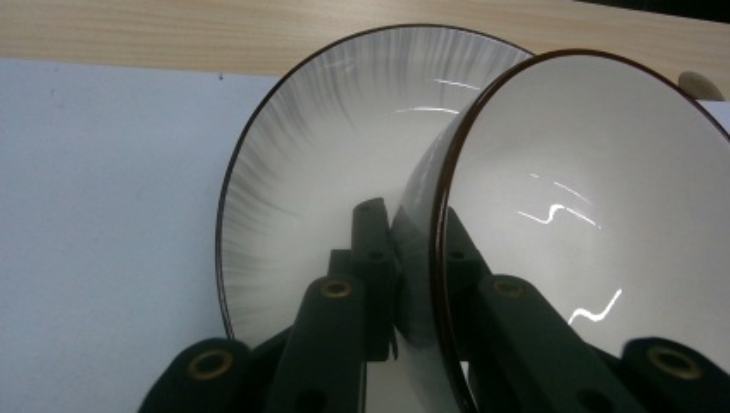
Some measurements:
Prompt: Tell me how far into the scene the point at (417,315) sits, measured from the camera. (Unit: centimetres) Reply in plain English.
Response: I'd estimate 7.3 centimetres.

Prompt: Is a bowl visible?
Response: Yep

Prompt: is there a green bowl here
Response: Nope

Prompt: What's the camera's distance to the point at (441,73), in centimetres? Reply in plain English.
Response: Roughly 16.0 centimetres from the viewpoint.

